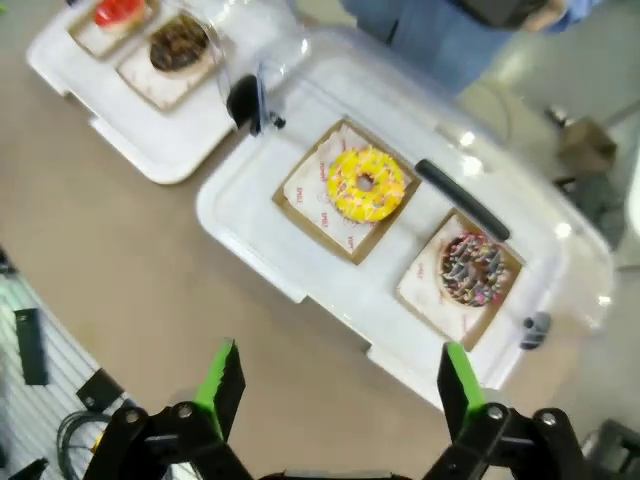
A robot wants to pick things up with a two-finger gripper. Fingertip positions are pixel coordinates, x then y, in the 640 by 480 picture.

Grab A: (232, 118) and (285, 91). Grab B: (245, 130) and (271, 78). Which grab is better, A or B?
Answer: B

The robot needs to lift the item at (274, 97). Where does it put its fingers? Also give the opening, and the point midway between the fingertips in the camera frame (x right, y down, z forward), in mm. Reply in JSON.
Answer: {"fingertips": [[247, 130], [269, 78]], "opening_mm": 77, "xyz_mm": [-74, -173, 405]}

